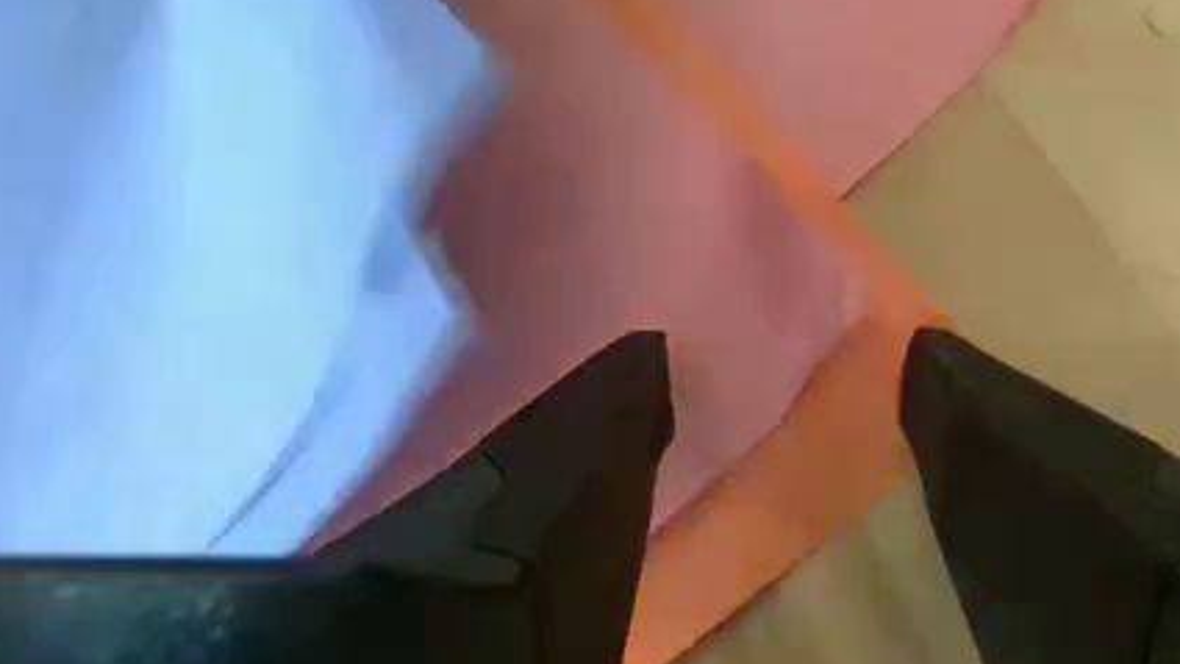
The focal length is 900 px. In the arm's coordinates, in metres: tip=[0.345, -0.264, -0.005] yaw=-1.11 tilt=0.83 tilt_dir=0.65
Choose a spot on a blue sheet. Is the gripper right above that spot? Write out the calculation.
Blue sheet: at (112, 243)
Where the gripper would land: (784, 385)
Offset right in the image ≈ -0.106 m
Offset up in the image ≈ 0.029 m
Image right, in the arm's axes = (cos(yaw), sin(yaw)) = (cos(-1.11), sin(-1.11)) = (0.445, -0.896)
Image up, in the arm's axes = (-sin(yaw), cos(yaw)) = (0.896, 0.445)
Move = offset right × image right + offset up × image up = -0.106 × (0.445, -0.896) + 0.029 × (0.896, 0.445) = (-0.021, 0.108) m
New position = tip + move = (0.345, -0.264) + (-0.021, 0.108) = (0.324, -0.156) m
Distance to move = √((-0.021)² + 0.108²) = 0.110 m
Lined up (within 0.02 m)? 0.110 ≥ 0.02, so no
